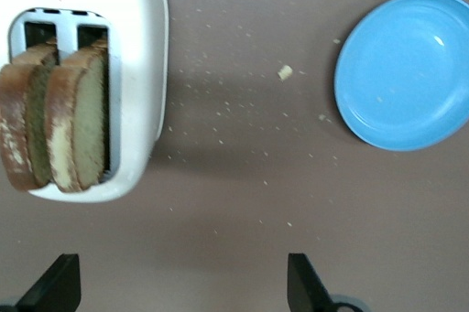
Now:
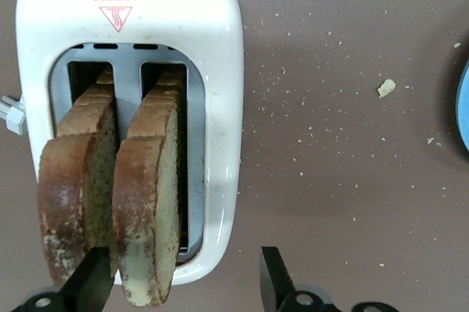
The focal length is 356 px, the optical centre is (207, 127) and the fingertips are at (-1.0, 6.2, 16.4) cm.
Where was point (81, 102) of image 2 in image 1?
[32, 49]
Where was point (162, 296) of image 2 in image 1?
[81, 182]
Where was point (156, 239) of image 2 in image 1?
[75, 132]
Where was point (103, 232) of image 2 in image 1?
[41, 137]
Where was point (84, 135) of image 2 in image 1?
[31, 64]
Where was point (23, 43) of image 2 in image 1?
out of view
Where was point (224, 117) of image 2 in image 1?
[135, 65]
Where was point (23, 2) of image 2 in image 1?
out of view
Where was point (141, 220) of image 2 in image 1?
[63, 113]
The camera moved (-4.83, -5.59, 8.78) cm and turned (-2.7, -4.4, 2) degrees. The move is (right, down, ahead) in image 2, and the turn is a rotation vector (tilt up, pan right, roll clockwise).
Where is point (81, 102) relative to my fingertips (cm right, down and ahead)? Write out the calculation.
In image 1: (32, 49)
Lens distortion: small
With the camera's turn undone = (32, 49) rotated by (2.7, 4.4, -2) degrees = (60, 40)
Shift in y = 40 − 102 = -62 px
Pixels from centre = 40 − 127 = -87 px
Depth = (focal length × move down − pixels from centre × move ahead) / shift = (356 × (-5.59) − (-87) × 8.78) / (-62) = (-1990.04 − (-763.86)) / (-62) = -1226.18 / (-62) = 19.8 cm
Right of the camera = (x − centre x) × depth / focal length = (81 − 207) × 19.8 / 356 = -7.0 cm
Down from the camera = (y − centre y) × depth / focal length = (102 − 127) × 19.8 / 356 = -1.4 cm
Offset = (right, down, depth) − fingertips = (-7.0, -1.4, 19.8) − (-1.0, 6.2, 16.4) = (-6.0, -7.6, 3.4) cm
Between the fingers? no
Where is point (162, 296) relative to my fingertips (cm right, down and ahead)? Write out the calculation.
In image 1: (81, 182)
Lens distortion: small
With the camera's turn undone = (81, 182) rotated by (2.7, 4.4, -2) degrees = (113, 168)
Shift in y = 168 − 296 = -128 px
Pixels from centre = 168 − 127 = 41 px
Depth = (focal length × move down − pixels from centre × move ahead) / shift = (356 × (-5.59) − 41 × 8.78) / (-128) = (-1990.04 − 359.98) / (-128) = -2350.02 / (-128) = 18.4 cm
Right of the camera = (x − centre x) × depth / focal length = (162 − 207) × 18.4 / 356 = -2.3 cm
Down from the camera = (y − centre y) × depth / focal length = (296 − 127) × 18.4 / 356 = 8.7 cm
Offset = (right, down, depth) − fingertips = (-2.3, 8.7, 18.4) − (-1.0, 6.2, 16.4) = (-1.3, 2.5, 2.0) cm
Between the fingers? no
